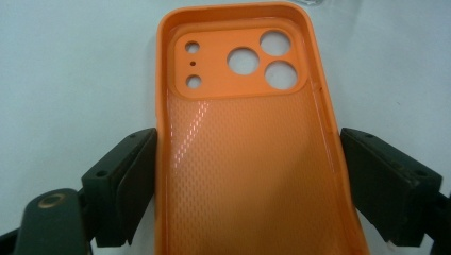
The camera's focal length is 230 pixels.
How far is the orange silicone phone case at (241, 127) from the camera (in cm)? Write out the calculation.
Actual size ~ 6.9 cm
Opposite edges: (158, 128), (337, 127)
Size in pixels = sqrt((337 - 158)**2 + (128 - 127)**2) = 179 px
Depth = focal length * actual size / size in pixels = 230 * 6.9 / 179 = 8.9 cm
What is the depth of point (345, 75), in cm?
11.9
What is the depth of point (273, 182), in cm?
8.8
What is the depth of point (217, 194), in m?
0.09
